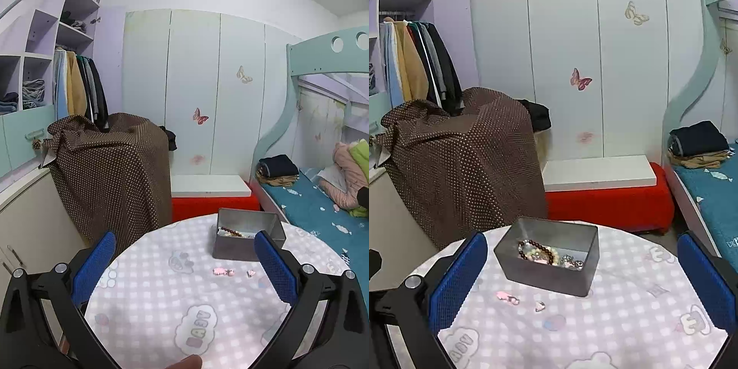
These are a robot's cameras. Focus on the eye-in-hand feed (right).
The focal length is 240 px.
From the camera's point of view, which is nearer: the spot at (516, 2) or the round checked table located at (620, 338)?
the round checked table located at (620, 338)

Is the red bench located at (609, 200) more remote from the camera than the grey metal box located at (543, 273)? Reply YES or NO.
YES

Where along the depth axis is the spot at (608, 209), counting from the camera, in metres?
1.227 m

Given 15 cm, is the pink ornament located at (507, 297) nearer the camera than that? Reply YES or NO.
NO

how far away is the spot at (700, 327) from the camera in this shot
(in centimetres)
22.9 cm

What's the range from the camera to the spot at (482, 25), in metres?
1.135 m

